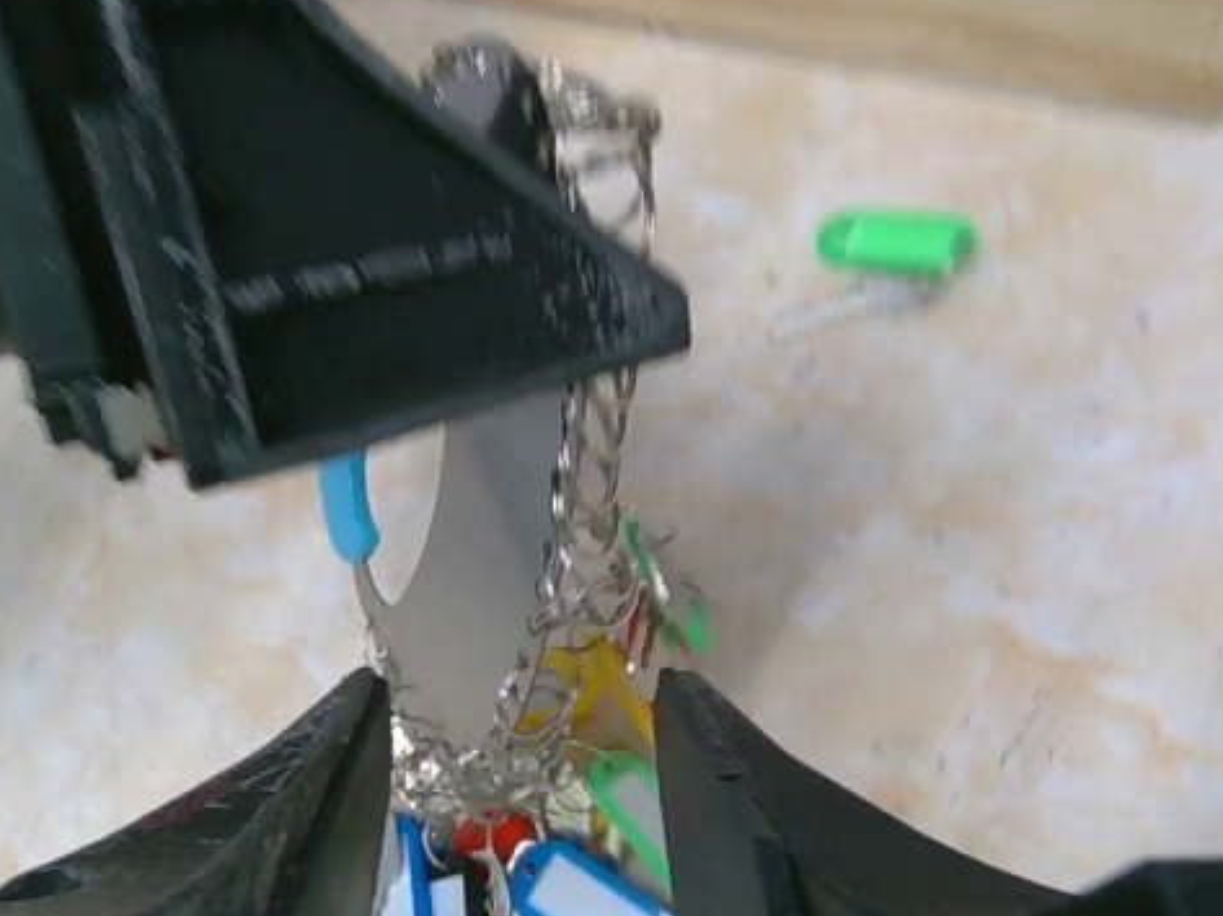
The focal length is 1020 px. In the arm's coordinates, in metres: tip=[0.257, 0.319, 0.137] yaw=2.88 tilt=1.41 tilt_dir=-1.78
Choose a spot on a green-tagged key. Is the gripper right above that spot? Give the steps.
Green-tagged key: at (621, 782)
Spot straight below the gripper: (697, 875)
Offset right in the image ≈ -0.012 m
Offset up in the image ≈ 0.018 m
Image right, in the arm's axes = (cos(yaw), sin(yaw)) = (cos(2.88), sin(2.88)) = (-0.966, 0.259)
Image up, in the arm's axes = (-sin(yaw), cos(yaw)) = (-0.259, -0.966)
Move = offset right × image right + offset up × image up = -0.012 × (-0.966, 0.259) + 0.018 × (-0.259, -0.966) = (0.007, -0.020) m
Goal = tip + move = (0.257, 0.319) + (0.007, -0.020) = (0.264, 0.299) m
Distance to move = √(0.007² + (-0.020)²) = 0.021 m
Lined up (within 0.02 m)? 0.021 ≥ 0.02, so no
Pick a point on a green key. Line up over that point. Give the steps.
Green key: at (914, 244)
Spot straight below the gripper: (697, 875)
Offset right in the image ≈ 0.083 m
Offset up in the image ≈ 0.177 m
Image right, in the arm's axes = (cos(yaw), sin(yaw)) = (cos(2.88), sin(2.88)) = (-0.966, 0.259)
Image up, in the arm's axes = (-sin(yaw), cos(yaw)) = (-0.259, -0.966)
Move = offset right × image right + offset up × image up = 0.083 × (-0.966, 0.259) + 0.177 × (-0.259, -0.966) = (-0.126, -0.149) m
Goal = tip + move = (0.257, 0.319) + (-0.126, -0.149) = (0.131, 0.170) m
Distance to move = √((-0.126)² + (-0.149)²) = 0.195 m
Already lined up (within 0.02 m)? 0.195 ≥ 0.02, so no
